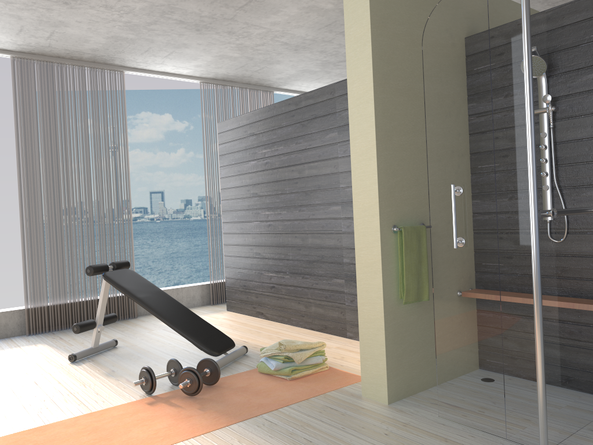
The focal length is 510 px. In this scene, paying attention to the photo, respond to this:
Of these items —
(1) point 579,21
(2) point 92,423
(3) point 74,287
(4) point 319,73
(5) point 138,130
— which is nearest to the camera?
(1) point 579,21

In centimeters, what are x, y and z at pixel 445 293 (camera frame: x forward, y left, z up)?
(250, -72, -35)

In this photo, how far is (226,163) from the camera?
5719 millimetres

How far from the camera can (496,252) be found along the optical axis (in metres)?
2.28

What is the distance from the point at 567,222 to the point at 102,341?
12.9 ft

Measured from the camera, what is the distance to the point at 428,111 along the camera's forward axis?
2.53 metres

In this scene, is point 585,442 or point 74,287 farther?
point 74,287

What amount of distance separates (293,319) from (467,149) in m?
2.93

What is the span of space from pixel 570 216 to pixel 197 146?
33.5 m

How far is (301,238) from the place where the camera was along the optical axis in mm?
4736

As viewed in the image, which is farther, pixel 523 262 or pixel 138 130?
pixel 138 130

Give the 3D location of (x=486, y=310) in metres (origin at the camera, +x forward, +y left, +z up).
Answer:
(2.33, -0.86, -0.40)

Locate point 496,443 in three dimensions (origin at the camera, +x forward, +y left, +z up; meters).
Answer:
(2.28, -0.89, -0.98)

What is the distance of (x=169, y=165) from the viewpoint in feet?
112

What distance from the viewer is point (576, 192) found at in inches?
93.1

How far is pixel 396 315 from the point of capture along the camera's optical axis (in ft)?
9.36

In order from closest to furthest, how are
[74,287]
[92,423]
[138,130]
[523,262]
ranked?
1. [523,262]
2. [92,423]
3. [74,287]
4. [138,130]

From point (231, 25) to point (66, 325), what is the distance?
340 centimetres

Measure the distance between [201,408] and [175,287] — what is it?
11.1 feet

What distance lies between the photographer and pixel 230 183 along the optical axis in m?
5.67

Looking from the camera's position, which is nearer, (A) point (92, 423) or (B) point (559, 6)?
(B) point (559, 6)

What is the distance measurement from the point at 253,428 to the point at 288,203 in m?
2.59

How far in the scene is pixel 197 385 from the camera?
119 inches
